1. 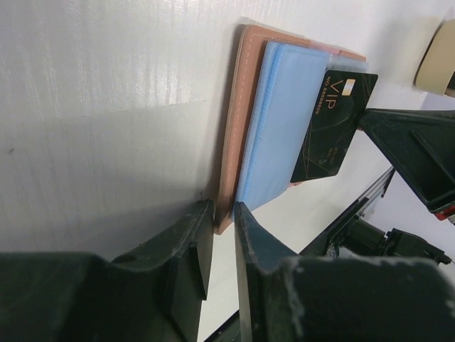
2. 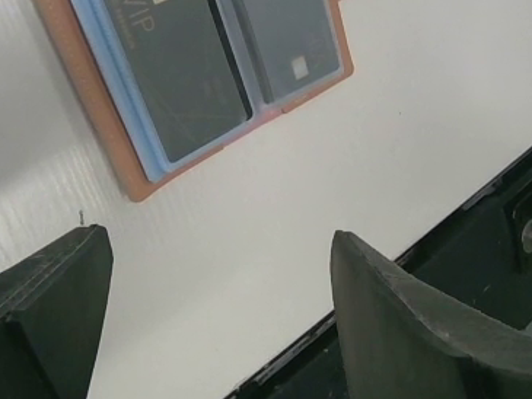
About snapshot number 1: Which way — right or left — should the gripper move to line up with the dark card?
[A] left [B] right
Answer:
B
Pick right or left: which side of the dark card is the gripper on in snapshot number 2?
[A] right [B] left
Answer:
A
